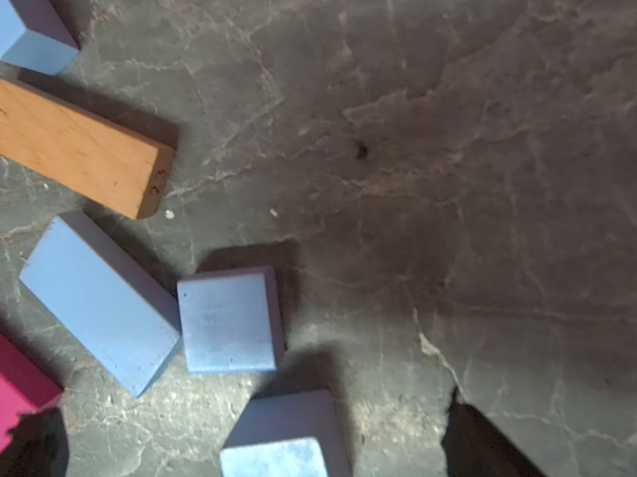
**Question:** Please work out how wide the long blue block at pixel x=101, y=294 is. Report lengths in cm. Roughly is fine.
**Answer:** 3 centimetres.

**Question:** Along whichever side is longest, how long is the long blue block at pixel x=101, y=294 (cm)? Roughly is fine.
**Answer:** 6 centimetres.

